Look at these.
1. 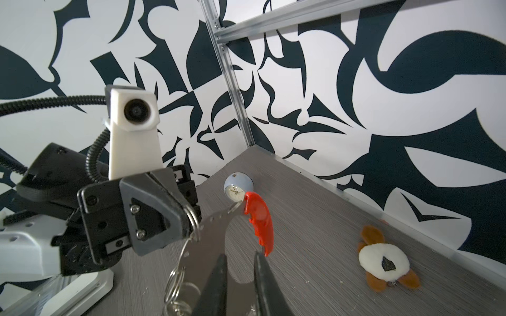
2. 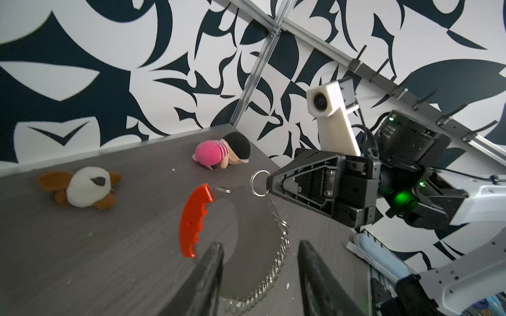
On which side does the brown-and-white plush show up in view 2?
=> Left.
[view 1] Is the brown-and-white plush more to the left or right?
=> Right.
